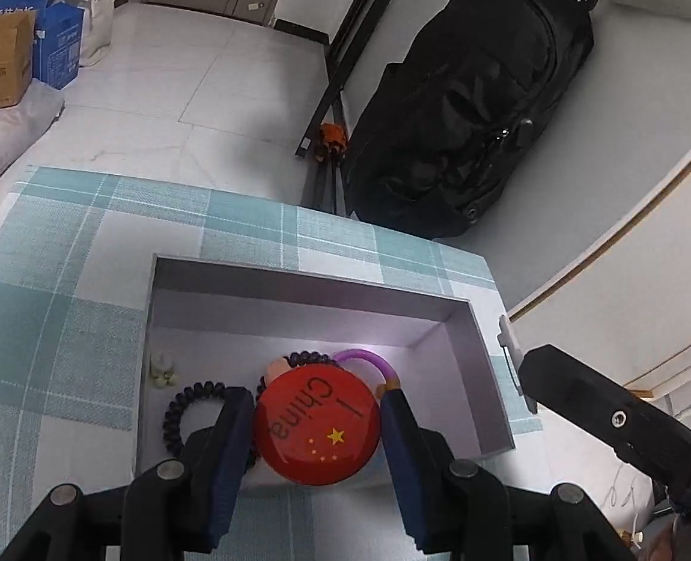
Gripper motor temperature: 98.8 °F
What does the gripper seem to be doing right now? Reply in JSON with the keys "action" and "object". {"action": "holding", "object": "round badge"}
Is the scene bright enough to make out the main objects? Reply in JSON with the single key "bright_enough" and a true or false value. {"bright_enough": true}
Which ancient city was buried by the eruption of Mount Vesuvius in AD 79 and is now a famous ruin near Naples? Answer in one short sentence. The city was Pompeii.
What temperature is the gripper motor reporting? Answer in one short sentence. The gripper motor is reporting 98.8 °F.
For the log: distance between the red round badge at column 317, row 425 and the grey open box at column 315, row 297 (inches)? The distance is about 3.5 inches.
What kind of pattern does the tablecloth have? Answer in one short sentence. The tablecloth has a checked plaid pattern.
